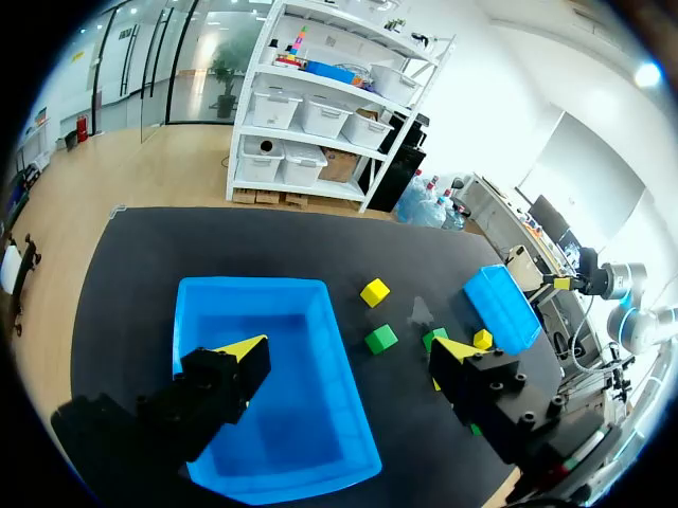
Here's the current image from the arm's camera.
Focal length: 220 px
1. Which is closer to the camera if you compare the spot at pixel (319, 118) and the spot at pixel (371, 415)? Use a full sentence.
Between the spot at pixel (319, 118) and the spot at pixel (371, 415), the one closer to the camera is the spot at pixel (371, 415).
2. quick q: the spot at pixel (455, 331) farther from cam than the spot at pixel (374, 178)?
no
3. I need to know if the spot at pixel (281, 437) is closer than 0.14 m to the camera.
no
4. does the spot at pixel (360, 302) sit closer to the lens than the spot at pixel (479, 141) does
yes
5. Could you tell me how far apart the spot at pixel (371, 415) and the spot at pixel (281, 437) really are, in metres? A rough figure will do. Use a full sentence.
The direct distance between the spot at pixel (371, 415) and the spot at pixel (281, 437) works out to 0.12 m.
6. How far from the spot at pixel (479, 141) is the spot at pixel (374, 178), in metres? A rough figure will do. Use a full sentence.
Measured in 3D, the distance from the spot at pixel (374, 178) to the spot at pixel (479, 141) is 1.80 m.
